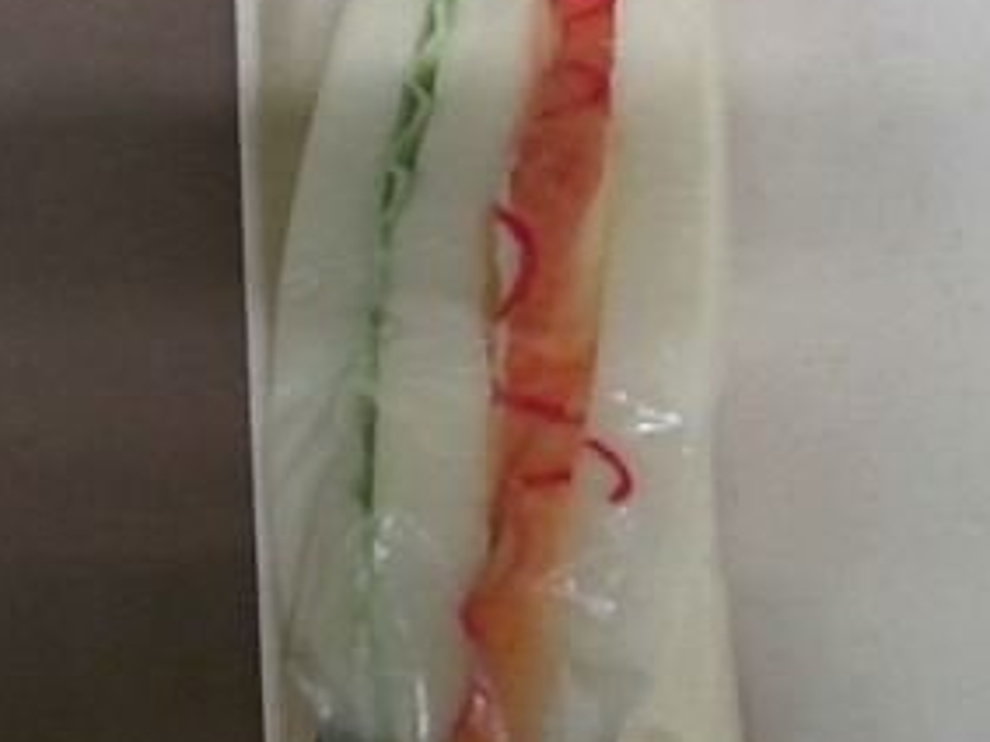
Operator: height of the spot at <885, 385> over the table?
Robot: About 0.0 centimeters.
